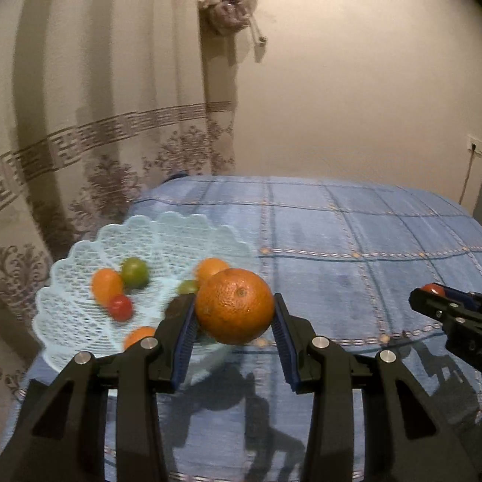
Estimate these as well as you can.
1. Tell me how wide the large orange is. Use m. A rough figure will do.
0.04
2. Need the closer of the large orange and the blue checked bedspread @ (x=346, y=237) to the camera.
large orange
3. How far is the pale blue lattice basket from me, looking through this camera, in m? A rough figure will do.
0.19
